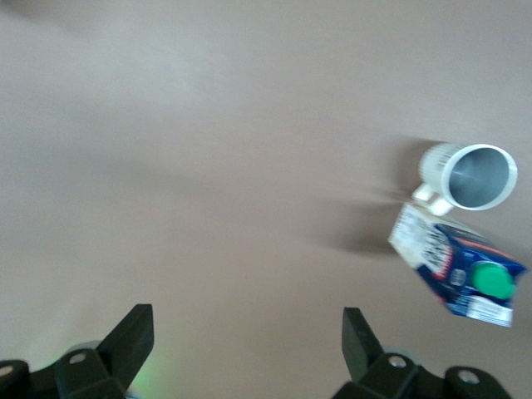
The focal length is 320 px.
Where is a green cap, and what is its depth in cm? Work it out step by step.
Location: (492, 278)
Edge pixels: (488, 294), (498, 263)
Span in the image = √((498 − 488)² + (294 − 263)²) = 33 px
Actual span ≈ 3.3 cm
Depth = focal length × actual span ÷ span in the image = 320 × 3.3 ÷ 33 = 32.0 cm
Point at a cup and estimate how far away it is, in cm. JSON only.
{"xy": [471, 178], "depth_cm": 47.5}
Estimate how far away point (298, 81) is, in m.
0.483
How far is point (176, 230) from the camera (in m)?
0.566
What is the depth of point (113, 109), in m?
0.527
